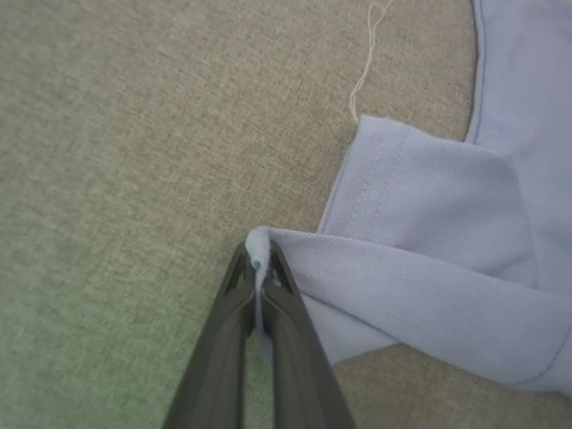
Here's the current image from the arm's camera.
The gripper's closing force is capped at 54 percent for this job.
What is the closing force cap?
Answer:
54 percent
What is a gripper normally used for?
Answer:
Grasping and moving things
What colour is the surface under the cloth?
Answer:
The surface is a greyish brown, with a green tint at the lower left.
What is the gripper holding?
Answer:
The gripper is pinching a fold of pale bluish fabric.
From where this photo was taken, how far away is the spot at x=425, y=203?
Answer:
4.5 inches.
